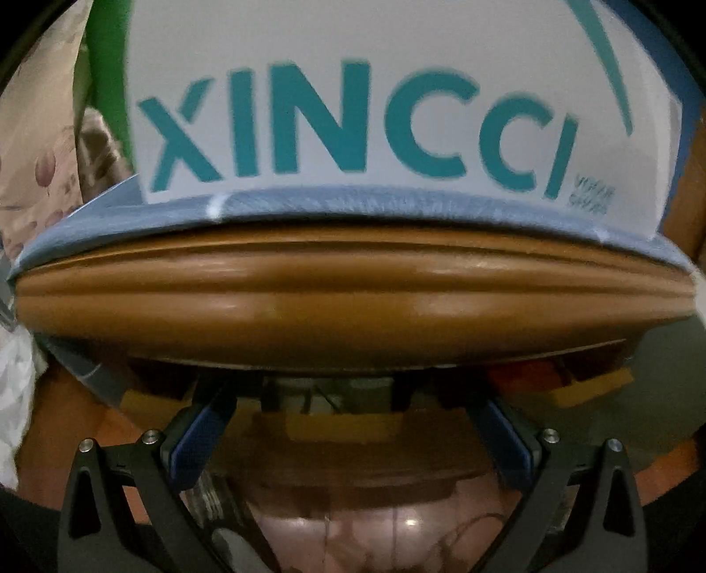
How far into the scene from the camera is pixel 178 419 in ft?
0.250

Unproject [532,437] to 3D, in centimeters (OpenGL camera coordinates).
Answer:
(5.8, -4.4, -6.5)

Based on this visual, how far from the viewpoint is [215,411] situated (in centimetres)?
9.1

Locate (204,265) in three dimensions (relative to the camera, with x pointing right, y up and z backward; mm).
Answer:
(-35, 8, -58)

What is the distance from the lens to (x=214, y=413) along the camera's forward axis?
91mm

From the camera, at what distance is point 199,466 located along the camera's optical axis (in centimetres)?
7.4

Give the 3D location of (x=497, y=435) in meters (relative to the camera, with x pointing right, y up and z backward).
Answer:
(0.053, -0.049, -0.079)

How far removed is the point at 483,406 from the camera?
0.092 m

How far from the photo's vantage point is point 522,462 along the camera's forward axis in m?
0.060

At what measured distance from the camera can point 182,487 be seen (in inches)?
2.33

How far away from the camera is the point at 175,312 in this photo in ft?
0.202

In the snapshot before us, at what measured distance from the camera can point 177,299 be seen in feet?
0.200
